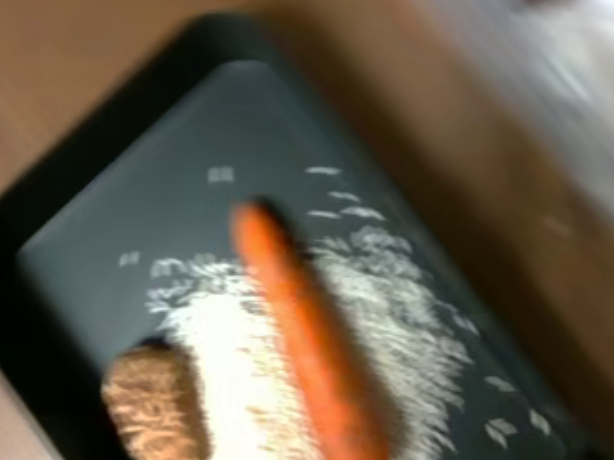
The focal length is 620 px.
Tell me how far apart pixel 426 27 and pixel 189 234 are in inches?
5.62

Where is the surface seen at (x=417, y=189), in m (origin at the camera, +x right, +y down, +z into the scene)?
(0.049, -0.018, 0.280)

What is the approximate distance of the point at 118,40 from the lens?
30.2cm

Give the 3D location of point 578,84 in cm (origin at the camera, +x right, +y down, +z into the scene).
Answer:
(11.1, -5.9, 26.2)

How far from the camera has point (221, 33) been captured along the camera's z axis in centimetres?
26.8

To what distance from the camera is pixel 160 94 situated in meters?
0.28

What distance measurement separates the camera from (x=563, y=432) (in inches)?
10.51

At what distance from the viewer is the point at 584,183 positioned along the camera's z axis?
270 mm

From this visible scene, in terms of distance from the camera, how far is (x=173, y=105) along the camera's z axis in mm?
291

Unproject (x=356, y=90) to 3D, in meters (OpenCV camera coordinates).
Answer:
(0.022, -0.063, 0.285)

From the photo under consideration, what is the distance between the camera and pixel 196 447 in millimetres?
275

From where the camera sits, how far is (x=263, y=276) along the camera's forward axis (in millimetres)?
270

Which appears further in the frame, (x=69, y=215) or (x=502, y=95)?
(x=69, y=215)

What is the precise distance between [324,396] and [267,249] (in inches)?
2.66

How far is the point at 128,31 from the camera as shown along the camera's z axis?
30.1 centimetres

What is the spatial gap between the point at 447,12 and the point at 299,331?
0.15 metres

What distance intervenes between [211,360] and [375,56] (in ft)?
0.52

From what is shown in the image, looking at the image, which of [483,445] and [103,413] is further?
[103,413]

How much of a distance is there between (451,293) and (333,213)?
0.06 meters

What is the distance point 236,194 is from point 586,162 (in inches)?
6.01
